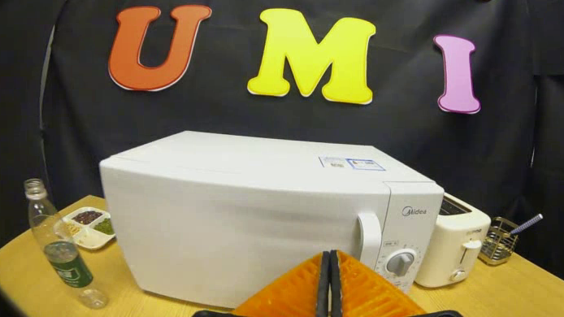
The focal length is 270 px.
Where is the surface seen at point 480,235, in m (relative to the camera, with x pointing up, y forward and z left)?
(-0.149, 0.306, -0.302)

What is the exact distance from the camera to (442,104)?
2.133 ft

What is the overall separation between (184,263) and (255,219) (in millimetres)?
125

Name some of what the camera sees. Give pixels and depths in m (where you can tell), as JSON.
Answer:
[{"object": "cream toaster", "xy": [460, 246], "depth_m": 0.310}, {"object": "clear plastic bottle", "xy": [59, 245]}, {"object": "white microwave oven", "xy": [258, 215], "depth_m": 0.250}]

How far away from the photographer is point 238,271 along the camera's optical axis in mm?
275

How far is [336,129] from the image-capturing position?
2.280 feet

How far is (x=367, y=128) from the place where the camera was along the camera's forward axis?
700mm

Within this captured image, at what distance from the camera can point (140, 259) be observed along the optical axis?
280 mm

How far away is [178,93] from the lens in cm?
64.6

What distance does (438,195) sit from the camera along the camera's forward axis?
0.246 meters

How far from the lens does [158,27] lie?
60.3cm

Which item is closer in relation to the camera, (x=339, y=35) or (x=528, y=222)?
(x=528, y=222)

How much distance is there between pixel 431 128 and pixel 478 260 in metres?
0.453

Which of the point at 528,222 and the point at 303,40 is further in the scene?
the point at 303,40

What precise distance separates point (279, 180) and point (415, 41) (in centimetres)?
70.8

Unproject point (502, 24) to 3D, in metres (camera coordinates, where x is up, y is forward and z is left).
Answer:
(0.553, 0.564, -0.776)

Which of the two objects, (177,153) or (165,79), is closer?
(177,153)

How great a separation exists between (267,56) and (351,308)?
0.684 meters
